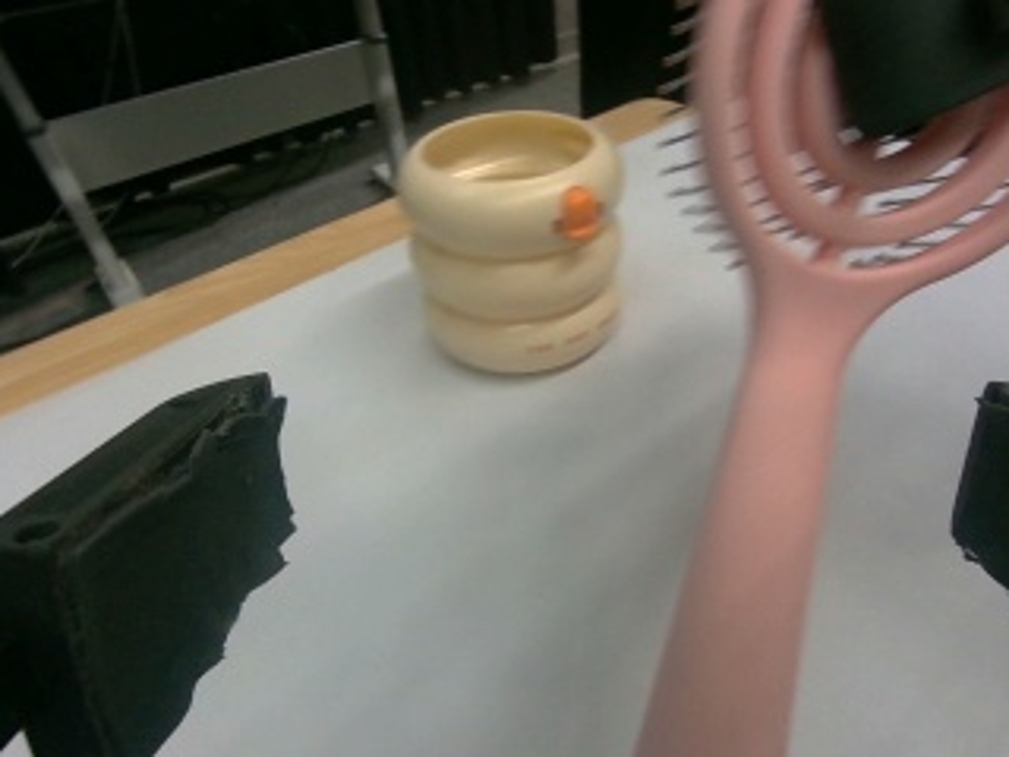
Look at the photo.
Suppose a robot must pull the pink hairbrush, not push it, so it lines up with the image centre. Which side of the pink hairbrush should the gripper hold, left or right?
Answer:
left
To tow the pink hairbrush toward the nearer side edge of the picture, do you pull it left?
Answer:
no
